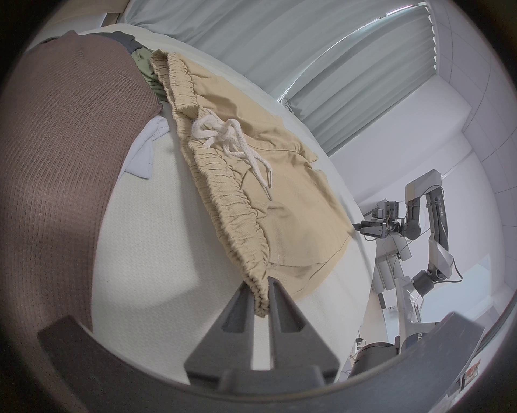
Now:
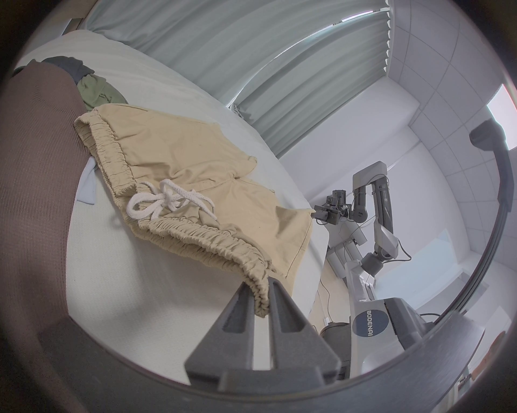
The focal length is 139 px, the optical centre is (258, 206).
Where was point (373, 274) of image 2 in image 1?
[422, 294]
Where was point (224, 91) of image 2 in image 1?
[274, 85]
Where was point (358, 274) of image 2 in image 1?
[409, 293]
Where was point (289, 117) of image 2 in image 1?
[341, 114]
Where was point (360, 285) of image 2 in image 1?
[410, 304]
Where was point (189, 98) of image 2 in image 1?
[245, 88]
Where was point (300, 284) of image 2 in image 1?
[357, 297]
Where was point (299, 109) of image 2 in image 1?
[351, 106]
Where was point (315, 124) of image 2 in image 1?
[367, 123]
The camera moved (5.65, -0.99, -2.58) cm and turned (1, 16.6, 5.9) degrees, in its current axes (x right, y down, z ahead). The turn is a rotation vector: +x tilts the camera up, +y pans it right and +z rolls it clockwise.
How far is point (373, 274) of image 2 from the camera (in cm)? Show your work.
In image 1: (422, 294)
Lens distortion: too large to triangulate
Depth by eye ~ 39.4 cm
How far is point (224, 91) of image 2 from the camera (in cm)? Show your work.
In image 1: (274, 85)
Lens distortion: too large to triangulate
Depth by eye ~ 101.0 cm
